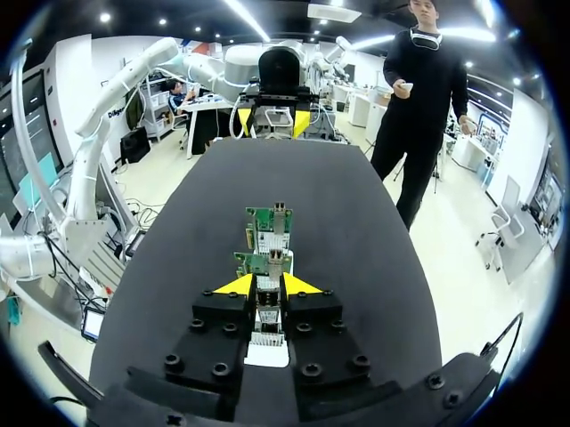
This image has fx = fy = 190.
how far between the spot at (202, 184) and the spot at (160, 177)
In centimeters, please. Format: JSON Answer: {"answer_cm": 200.7}
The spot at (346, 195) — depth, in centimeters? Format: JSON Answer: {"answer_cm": 51.0}
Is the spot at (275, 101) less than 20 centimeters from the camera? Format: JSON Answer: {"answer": false}
